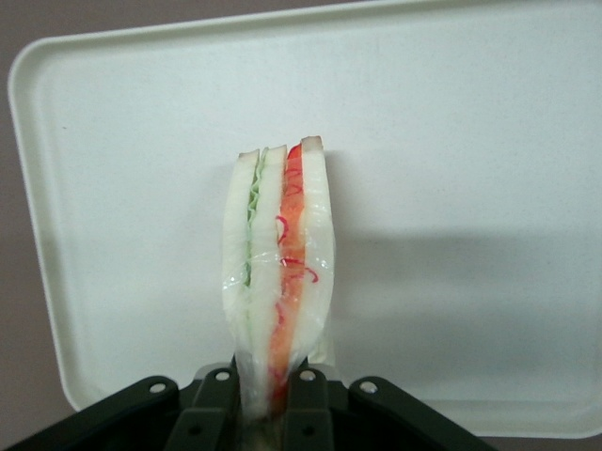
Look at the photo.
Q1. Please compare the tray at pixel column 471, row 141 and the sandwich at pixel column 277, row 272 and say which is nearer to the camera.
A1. The sandwich

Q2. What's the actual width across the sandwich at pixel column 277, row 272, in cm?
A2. 4.3 cm

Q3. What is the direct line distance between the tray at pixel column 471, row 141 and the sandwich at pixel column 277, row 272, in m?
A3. 0.154 m

